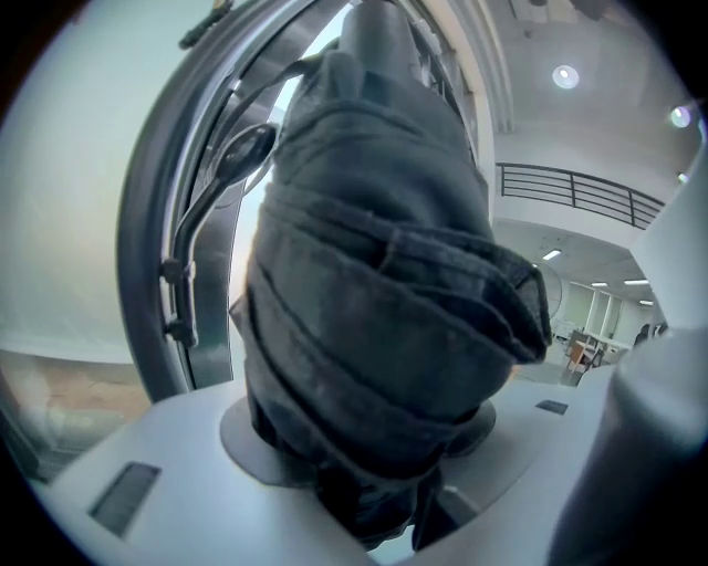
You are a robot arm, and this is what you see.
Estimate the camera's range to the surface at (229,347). 32.9 cm.
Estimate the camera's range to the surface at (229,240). 28.4 cm.
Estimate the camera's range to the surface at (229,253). 29.1 cm.
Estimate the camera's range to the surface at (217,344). 30.1 cm.
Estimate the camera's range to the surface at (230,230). 28.2 cm.
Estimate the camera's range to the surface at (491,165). 170.5 cm.
